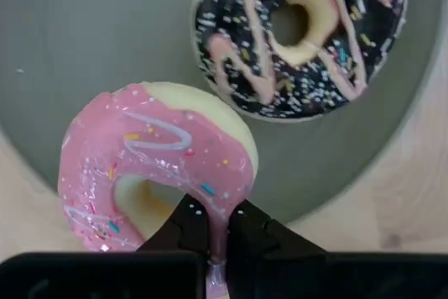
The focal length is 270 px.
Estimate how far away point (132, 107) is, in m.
0.088
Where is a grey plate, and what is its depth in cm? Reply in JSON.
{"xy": [62, 48], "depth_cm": 13.4}
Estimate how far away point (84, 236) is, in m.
0.110
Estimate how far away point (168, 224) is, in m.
0.072
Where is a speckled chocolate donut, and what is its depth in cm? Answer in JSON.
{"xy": [282, 83], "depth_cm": 11.2}
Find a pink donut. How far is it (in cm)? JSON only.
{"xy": [141, 139], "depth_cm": 8.9}
